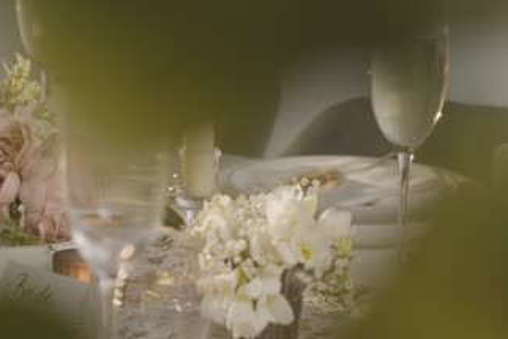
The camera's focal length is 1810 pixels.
Q1. Guess how far the place card is from the lens. I need it in feet.
A1. about 5.4 feet

Q2. Is point (164, 112) less than 9 feet out from the lens? Return a boolean.
A2. true

Q3. Which is closer to where the photo was taken from, point (426, 254) or point (98, 245)?
A3. point (426, 254)

Q4. From this vantage point, how far off is point (270, 89)? I need it in feet.
A4. about 4.5 feet

Q5. Distance of the place card at pixel (43, 290) relative to point (98, 245)? I need it in feet.
A5. about 1.8 feet

Q6. Distance of point (426, 254) relative to point (270, 89)? I need it in feet.
A6. about 0.6 feet

